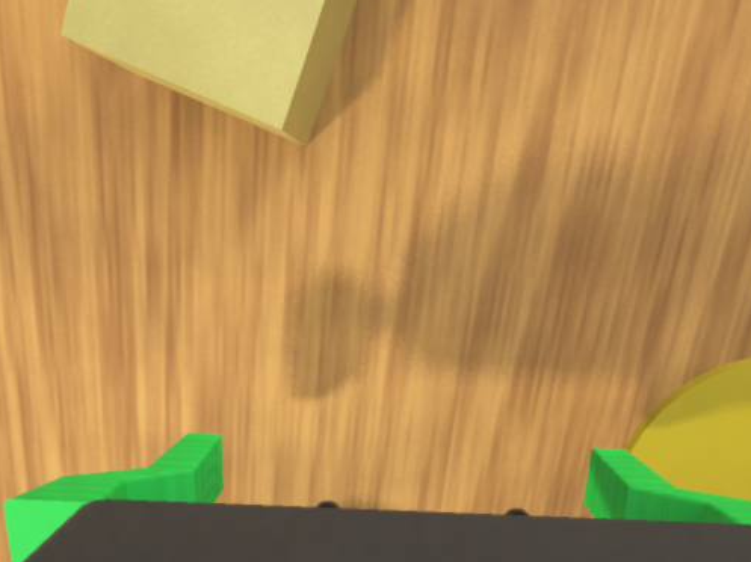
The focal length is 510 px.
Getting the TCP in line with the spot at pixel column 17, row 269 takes 5.0 inches to the left and 2.0 inches up.
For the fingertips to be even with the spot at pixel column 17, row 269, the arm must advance 1.5 inches.
